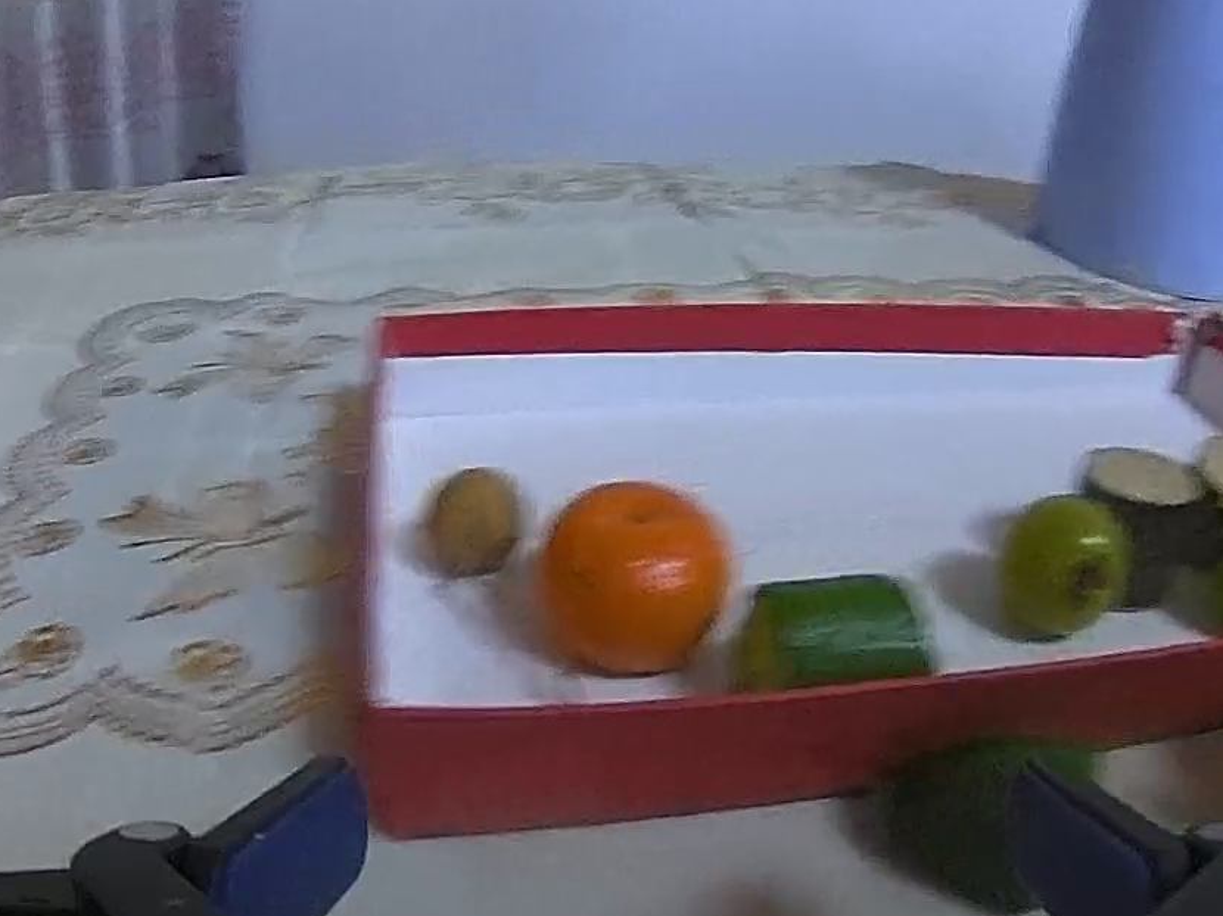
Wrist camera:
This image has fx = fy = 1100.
(1) Out of the small yellow fruit at (x=481, y=511) and the orange at (x=635, y=564), which is the smaller object in actual size?
Solution: The small yellow fruit.
(2) Locate the small yellow fruit at (x=481, y=511) first; is the red-rimmed white tray at (x=840, y=439) on its left or right side in the image?
Solution: Right.
(3) To end up at the red-rimmed white tray at (x=840, y=439), should the orange at (x=635, y=564) be nudged left or right?
Solution: Right.
(4) Does the red-rimmed white tray at (x=840, y=439) lie farther from the camera than the orange at (x=635, y=564), or closer to it?
Solution: Farther.
